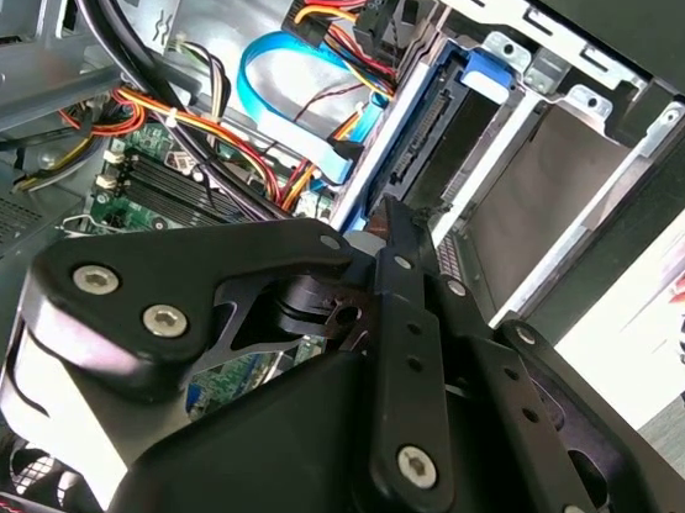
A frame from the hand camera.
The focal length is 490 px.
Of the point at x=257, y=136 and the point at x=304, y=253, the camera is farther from the point at x=257, y=136.
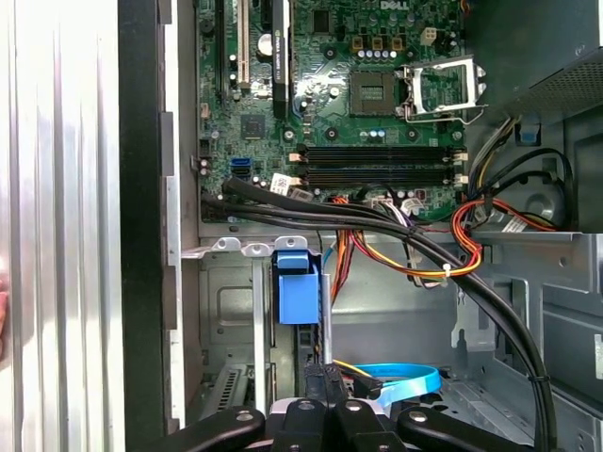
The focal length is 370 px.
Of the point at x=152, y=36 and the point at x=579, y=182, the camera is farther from the point at x=579, y=182.
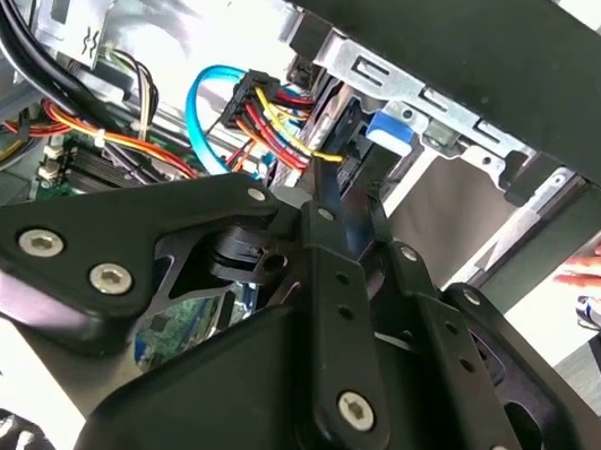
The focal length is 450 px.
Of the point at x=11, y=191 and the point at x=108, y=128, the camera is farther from the point at x=11, y=191.
